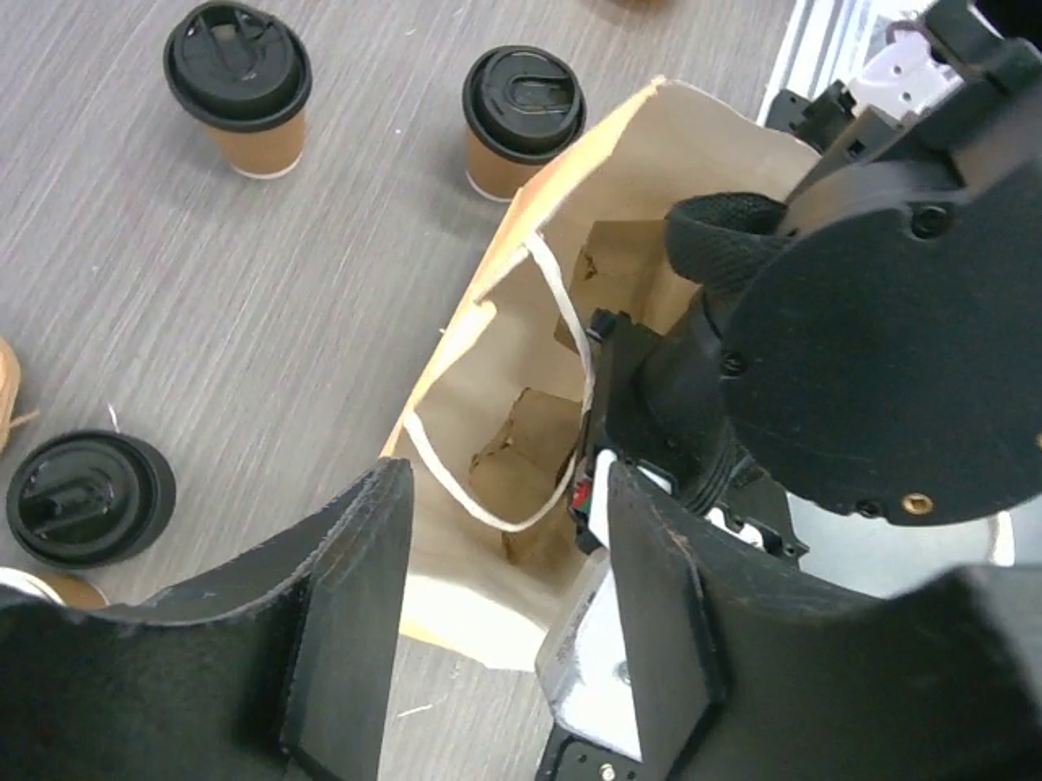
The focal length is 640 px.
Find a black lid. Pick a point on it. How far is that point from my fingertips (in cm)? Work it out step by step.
Where the fingertips would meet: at (508, 472), depth: about 14.9 cm
Black lid: at (91, 495), depth: about 39.5 cm
Ahead = object depth - fingertip depth = 39.5 - 14.9 = 24.6 cm
Right of the fingertips: about -26.6 cm
Down from the fingertips: about 4.5 cm
Distance = sqrt(ahead^2 + right^2 + down^2) = sqrt(24.6^2 + (-26.6)^2 + 4.5^2) = 36.5 cm
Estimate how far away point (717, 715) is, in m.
0.068
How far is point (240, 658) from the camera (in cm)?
5.5
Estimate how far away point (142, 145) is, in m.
0.479
